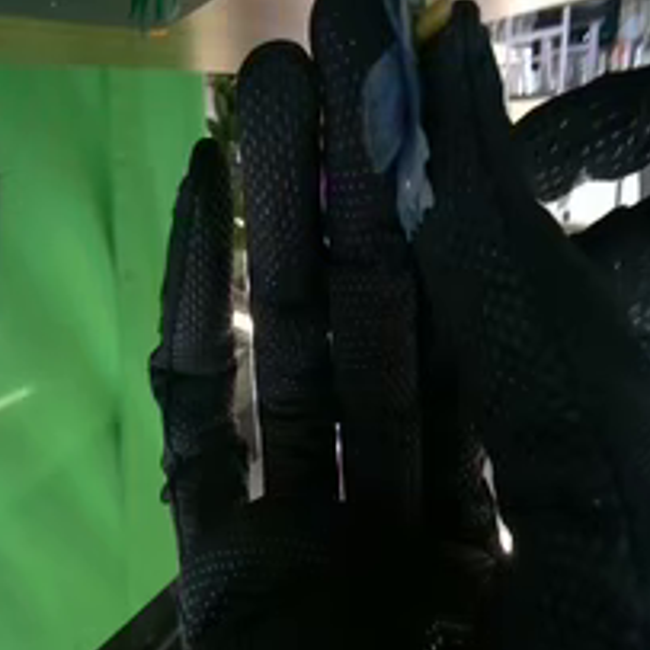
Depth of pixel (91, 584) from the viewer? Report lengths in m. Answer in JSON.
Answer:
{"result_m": 1.244}
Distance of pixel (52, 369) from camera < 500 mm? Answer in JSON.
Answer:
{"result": false}
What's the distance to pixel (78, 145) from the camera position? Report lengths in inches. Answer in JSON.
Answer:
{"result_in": 43.8}
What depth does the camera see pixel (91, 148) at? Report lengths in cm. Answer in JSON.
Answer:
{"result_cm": 113.9}
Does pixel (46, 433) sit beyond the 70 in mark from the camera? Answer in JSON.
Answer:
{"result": false}
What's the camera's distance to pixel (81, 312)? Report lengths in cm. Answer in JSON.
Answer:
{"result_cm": 115.8}
